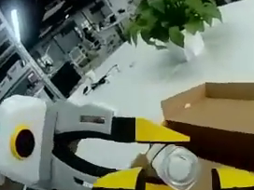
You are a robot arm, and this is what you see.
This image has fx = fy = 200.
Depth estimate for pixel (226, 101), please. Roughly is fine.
0.4 m.
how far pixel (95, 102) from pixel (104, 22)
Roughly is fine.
5.8 m.
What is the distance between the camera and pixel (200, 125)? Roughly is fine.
0.3 m.
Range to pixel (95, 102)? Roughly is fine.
1.1 m.
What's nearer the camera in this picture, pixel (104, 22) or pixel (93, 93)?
Pixel (93, 93).
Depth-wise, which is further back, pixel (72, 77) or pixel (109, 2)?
Pixel (109, 2).
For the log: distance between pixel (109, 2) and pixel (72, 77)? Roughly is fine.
4.4 m.
